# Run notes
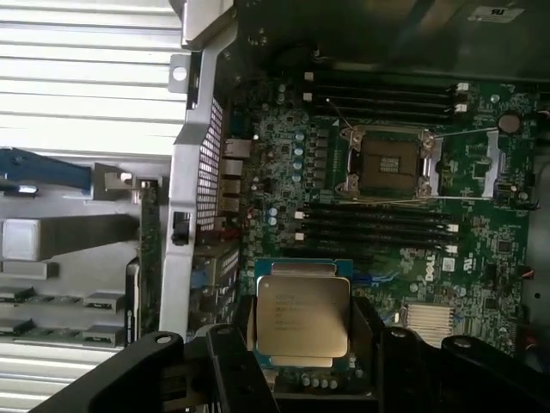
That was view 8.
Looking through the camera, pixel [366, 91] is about 13.5 inches away.
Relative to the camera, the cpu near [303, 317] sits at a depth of 5.4 inches.
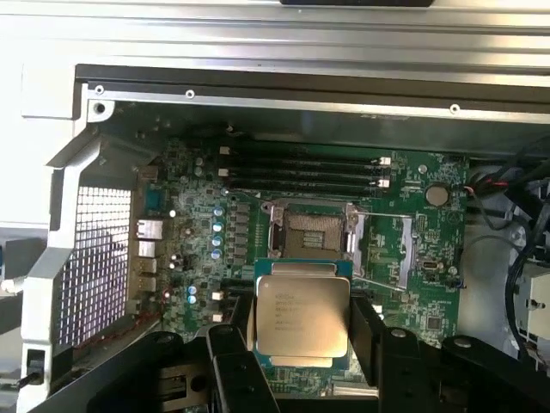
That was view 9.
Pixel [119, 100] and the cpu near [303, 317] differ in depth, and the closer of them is the cpu near [303, 317].
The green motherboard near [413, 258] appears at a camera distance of 10.7 inches.
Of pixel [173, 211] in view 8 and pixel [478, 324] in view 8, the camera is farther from pixel [478, 324] in view 8.
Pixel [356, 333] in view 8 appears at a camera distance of 5.1 inches.
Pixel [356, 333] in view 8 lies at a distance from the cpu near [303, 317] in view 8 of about 0.8 inches.
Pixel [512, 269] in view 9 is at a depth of 12.5 inches.
